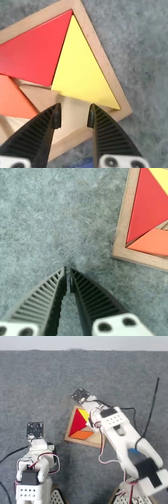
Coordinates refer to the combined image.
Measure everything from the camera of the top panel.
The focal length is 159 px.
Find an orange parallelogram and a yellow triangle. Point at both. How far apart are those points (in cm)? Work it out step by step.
Orange parallelogram: pixel (2, 92), depth ≈ 13.7 cm
Yellow triangle: pixel (79, 70), depth ≈ 14.3 cm
Offset in the image plane ≈ 6.9 cm
Depth offset = 14.3 - 13.7 = 0.6 cm
Total distance = √(offset in the image plane² + depth offset²) = √(6.9² + 0.6²) = 6.9 cm
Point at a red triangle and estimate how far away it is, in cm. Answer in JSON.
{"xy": [25, 58], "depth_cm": 13.5}
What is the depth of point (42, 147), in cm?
8.6
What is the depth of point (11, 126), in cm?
14.9
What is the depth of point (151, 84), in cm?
16.5
